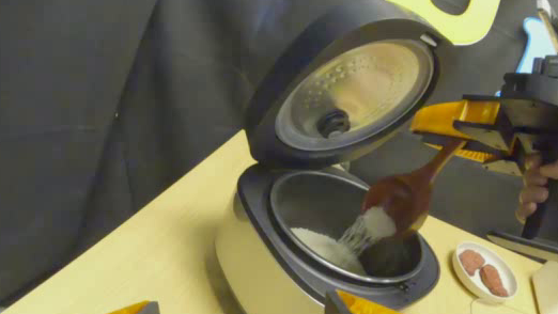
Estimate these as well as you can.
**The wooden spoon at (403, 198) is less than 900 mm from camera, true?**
Yes

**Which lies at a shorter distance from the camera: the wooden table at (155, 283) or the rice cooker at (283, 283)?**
That's the rice cooker.

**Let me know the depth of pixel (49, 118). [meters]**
0.632 m from the camera.

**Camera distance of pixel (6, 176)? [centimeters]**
It's about 57.7 cm away.

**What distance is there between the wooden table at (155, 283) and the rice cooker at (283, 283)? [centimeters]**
They're about 17.8 cm apart.

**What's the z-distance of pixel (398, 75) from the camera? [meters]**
The depth is 0.400 m.

